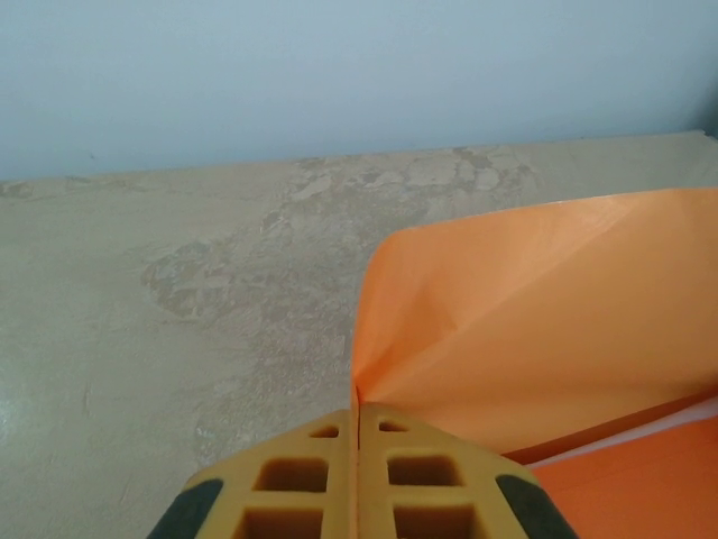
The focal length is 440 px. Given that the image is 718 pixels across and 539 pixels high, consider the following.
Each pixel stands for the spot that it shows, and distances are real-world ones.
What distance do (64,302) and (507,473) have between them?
0.332m

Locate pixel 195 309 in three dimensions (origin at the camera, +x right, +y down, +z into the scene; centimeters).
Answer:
(-11.3, 3.0, 30.9)

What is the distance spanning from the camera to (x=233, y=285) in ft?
1.073

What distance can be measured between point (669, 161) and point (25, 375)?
64.4cm

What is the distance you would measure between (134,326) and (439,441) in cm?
27.7

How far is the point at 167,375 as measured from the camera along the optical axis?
27.2 cm

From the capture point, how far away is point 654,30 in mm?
515

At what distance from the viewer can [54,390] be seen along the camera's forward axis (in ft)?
0.853

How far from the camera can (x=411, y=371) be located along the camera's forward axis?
10.6 cm

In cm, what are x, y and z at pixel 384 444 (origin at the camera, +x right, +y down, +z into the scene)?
(0.5, 3.0, 7.4)

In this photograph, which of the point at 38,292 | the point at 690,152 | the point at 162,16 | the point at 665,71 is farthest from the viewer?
the point at 665,71

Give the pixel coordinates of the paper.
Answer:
[539,326]

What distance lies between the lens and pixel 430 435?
77mm

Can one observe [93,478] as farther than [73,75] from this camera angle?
No

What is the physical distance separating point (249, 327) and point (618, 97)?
22.19 inches

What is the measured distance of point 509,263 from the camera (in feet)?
0.349

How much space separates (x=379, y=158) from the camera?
463mm

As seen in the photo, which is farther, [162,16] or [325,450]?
[162,16]
